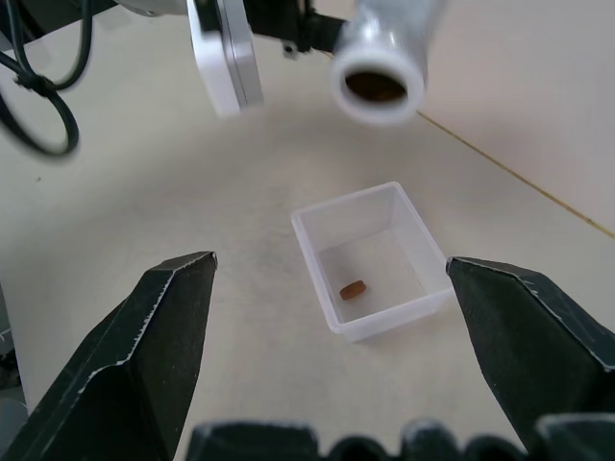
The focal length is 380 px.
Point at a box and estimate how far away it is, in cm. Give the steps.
Location: (375, 260)
Endpoints: (351, 193), (398, 326)
Size in the image = √((398 - 351)² + (326 - 193)²) = 141 px
Actual size ≈ 9.6 cm
Depth = focal length × actual size / size in the image = 380 × 9.6 / 141 = 25.9 cm
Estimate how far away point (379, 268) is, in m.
0.26
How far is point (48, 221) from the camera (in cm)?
32.0
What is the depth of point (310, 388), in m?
0.21
